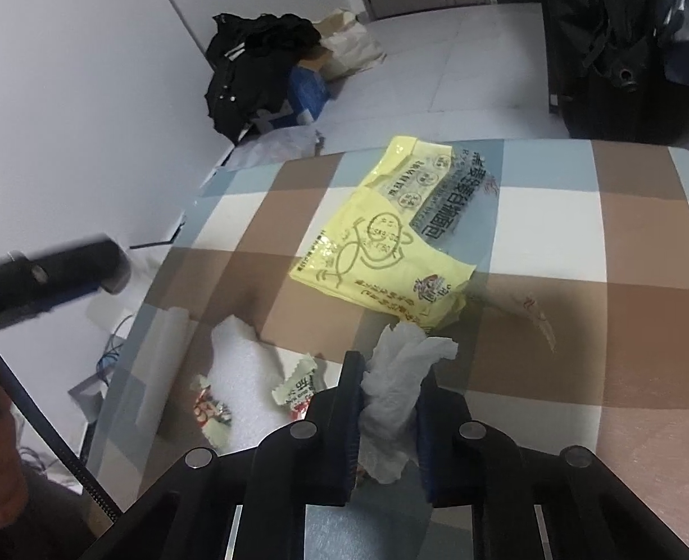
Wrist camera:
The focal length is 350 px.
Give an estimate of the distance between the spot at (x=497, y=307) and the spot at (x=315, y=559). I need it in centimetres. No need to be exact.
~15 centimetres.

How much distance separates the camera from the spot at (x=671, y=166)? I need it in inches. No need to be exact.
~5 inches.

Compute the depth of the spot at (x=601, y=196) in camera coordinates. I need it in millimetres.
~156 millimetres.

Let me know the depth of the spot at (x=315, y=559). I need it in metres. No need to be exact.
~0.13 metres.

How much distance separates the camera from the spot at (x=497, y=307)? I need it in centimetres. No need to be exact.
~16 centimetres.

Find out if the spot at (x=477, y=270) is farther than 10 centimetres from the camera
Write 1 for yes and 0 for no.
1

